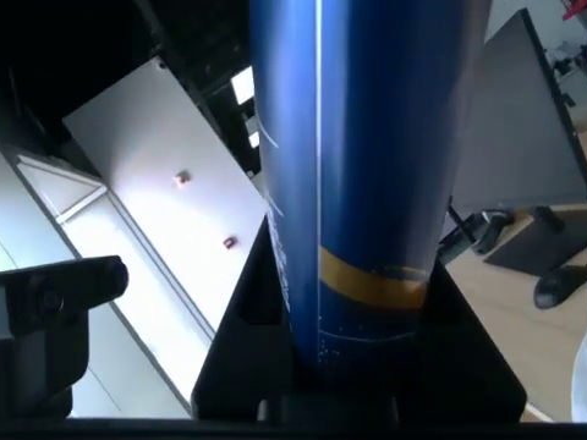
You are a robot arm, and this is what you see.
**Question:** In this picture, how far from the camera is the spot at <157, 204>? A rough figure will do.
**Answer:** 316 centimetres.

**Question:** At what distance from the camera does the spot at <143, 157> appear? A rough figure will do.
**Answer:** 319 centimetres.

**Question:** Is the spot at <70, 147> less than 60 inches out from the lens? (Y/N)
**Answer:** N.

